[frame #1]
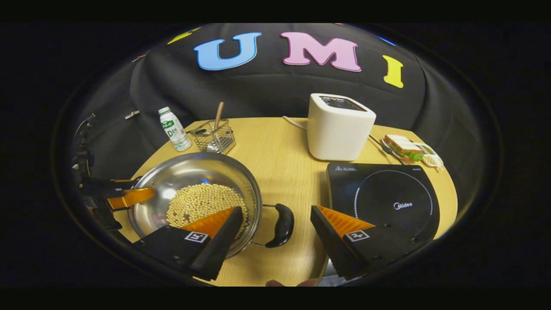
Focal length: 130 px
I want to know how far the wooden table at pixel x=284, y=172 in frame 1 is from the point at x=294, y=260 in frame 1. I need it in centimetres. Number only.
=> 21.1
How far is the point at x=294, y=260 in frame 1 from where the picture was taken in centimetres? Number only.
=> 14.6
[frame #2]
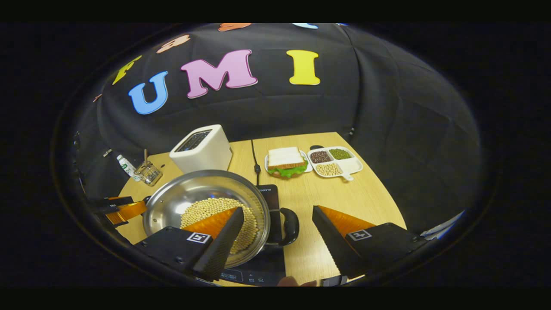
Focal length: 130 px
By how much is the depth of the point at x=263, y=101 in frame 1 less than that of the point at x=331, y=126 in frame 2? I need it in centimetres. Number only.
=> 13.0
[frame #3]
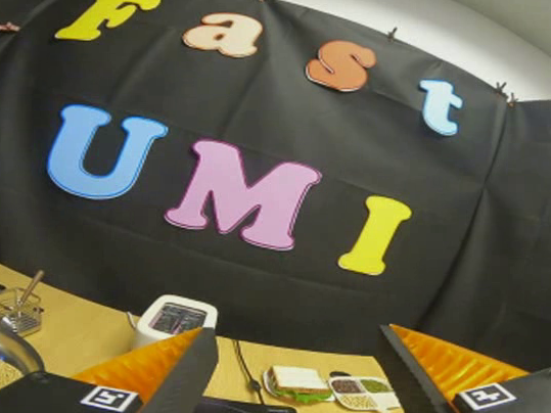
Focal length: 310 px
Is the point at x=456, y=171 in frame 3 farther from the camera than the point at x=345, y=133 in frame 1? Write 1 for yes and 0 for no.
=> 1
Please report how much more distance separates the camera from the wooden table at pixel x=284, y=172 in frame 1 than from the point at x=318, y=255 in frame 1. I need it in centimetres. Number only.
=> 14.8
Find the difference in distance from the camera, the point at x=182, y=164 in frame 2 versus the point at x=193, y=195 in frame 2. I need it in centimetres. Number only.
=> 8.0
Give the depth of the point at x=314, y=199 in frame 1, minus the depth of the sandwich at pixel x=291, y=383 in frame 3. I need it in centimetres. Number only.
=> -29.4
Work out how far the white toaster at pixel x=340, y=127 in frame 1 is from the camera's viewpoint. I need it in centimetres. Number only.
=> 21.8
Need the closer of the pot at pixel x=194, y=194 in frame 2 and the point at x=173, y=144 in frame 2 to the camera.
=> pot at pixel x=194, y=194 in frame 2
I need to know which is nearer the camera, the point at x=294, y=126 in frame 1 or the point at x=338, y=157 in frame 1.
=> point at x=338, y=157 in frame 1
